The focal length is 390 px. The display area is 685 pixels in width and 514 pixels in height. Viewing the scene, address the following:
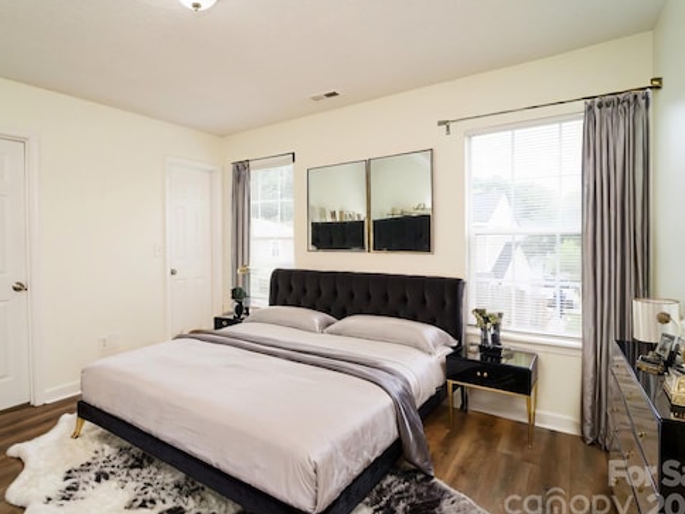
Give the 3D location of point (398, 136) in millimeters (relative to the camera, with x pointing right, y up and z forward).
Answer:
(501, 1128, 3653)

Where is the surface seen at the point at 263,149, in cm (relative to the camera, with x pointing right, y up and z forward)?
(-96, 130, 453)

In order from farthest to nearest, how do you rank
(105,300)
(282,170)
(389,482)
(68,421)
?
(282,170) > (105,300) > (68,421) > (389,482)

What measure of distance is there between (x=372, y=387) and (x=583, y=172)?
2127mm

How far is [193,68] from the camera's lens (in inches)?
113

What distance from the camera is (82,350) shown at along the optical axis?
352cm

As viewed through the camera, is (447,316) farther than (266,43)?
Yes

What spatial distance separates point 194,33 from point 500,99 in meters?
2.35

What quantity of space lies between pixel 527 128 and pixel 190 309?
399cm

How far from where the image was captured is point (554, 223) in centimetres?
315

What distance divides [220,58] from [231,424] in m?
2.46

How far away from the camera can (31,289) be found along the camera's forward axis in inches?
124

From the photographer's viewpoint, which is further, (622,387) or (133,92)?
(133,92)

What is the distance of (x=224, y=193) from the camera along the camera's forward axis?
4.90 meters

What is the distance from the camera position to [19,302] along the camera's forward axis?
3.13m

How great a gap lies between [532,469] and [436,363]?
810 millimetres

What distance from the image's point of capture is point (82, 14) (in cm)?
209

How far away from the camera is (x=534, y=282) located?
3257mm

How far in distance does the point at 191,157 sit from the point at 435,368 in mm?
3563

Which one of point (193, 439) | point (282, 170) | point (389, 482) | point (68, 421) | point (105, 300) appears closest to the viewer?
point (193, 439)

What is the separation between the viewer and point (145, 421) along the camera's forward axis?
2127mm

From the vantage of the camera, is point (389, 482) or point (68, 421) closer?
point (389, 482)

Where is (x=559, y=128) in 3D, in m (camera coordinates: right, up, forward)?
(1.61, 0.98, 3.08)
